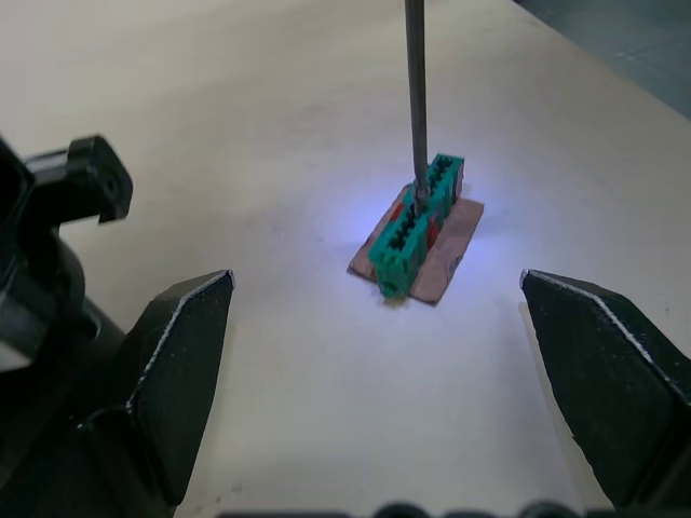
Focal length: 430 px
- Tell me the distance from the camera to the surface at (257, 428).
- 9.7 centimetres.
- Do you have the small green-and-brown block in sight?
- Yes.
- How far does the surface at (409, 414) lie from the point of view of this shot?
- 9.5 centimetres.
